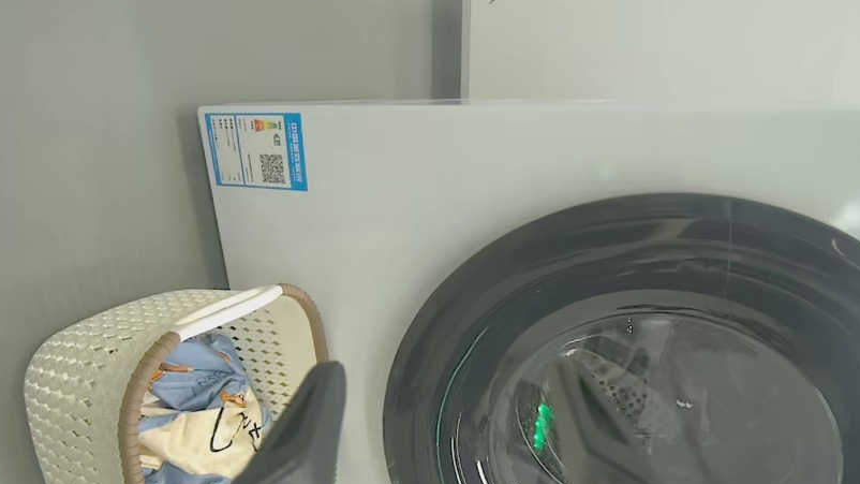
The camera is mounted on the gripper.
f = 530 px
In a selfie-style mirrored version of this photo, is the washing machine near (819,279) on the right side?
no
If only the right half of the picture were blacked out, would the basket near (95,363) be mostly blacked out too?
no
For someone standing behind the camera and looking the same way, is the basket near (95,363) to their right or left?
left
